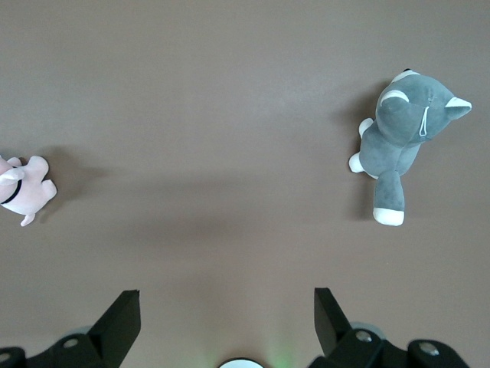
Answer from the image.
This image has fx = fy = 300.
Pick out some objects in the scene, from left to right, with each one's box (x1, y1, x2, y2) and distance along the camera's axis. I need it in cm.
pink plush toy: [0, 156, 57, 226], 57.0 cm
gray plush toy: [349, 69, 472, 226], 45.6 cm

